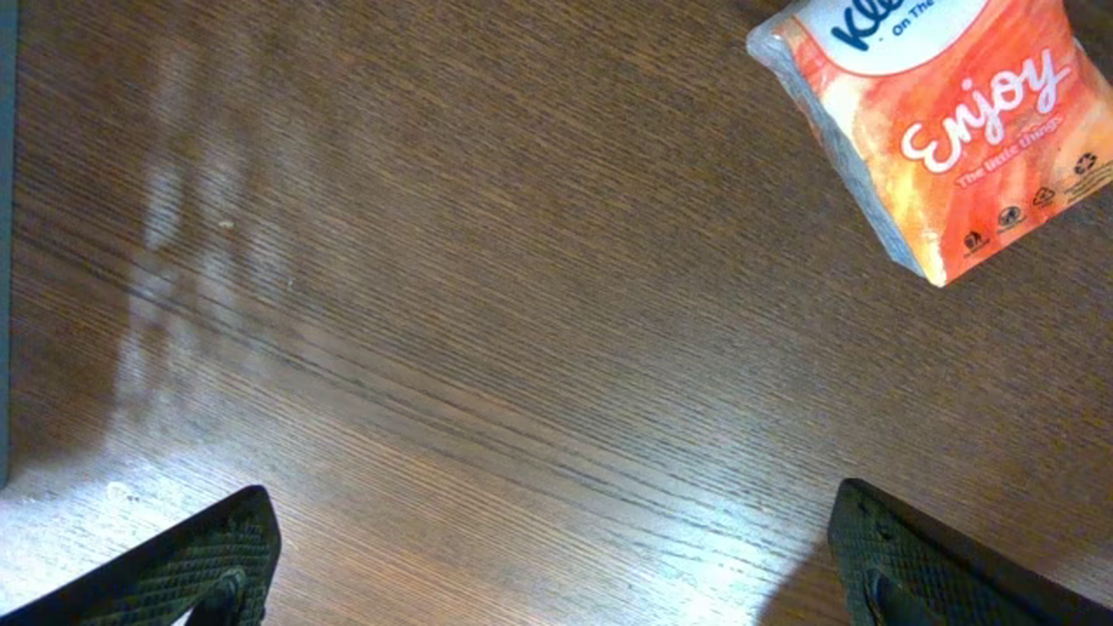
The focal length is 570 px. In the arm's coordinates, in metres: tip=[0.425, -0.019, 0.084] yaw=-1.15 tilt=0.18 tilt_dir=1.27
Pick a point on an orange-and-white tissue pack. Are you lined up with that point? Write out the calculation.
Orange-and-white tissue pack: at (952, 94)
Where the gripper would land: (595, 327)
Offset right in the picture ≈ 0.074 m
Offset up in the picture ≈ 0.069 m
Picture right, in the arm's axes = (cos(yaw), sin(yaw)) = (cos(-1.15), sin(-1.15)) = (0.408, -0.913)
Picture up, in the arm's axes = (-sin(yaw), cos(yaw)) = (0.913, 0.408)
Move = offset right · picture right + offset up · picture up = 0.074 · (0.408, -0.913) + 0.069 · (0.913, 0.408) = (0.093, -0.039) m
New position = tip + move = (0.425, -0.019) + (0.093, -0.039) = (0.518, -0.058) m
Length of the move = √(0.093² + (-0.039)²) = 0.101 m
Lined up (within 0.02 m)? 0.101 ≥ 0.02, so no
